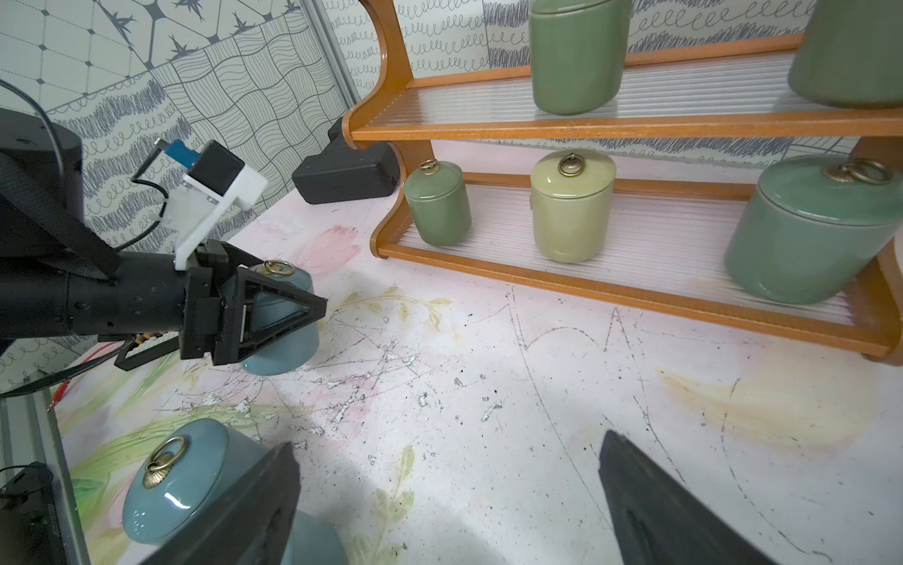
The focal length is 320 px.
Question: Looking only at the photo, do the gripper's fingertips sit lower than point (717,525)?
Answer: no

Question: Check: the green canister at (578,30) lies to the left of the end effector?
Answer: no

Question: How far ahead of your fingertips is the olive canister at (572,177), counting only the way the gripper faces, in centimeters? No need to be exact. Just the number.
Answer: 24

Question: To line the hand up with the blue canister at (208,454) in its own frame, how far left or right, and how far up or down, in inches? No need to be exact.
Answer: 7 to the left, 5 down

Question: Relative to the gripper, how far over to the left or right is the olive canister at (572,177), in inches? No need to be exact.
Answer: 5 to the right

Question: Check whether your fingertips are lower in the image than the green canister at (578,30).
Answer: yes

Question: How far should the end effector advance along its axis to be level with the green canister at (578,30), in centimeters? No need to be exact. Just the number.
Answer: 22

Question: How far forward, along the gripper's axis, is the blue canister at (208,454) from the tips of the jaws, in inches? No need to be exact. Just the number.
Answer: 4

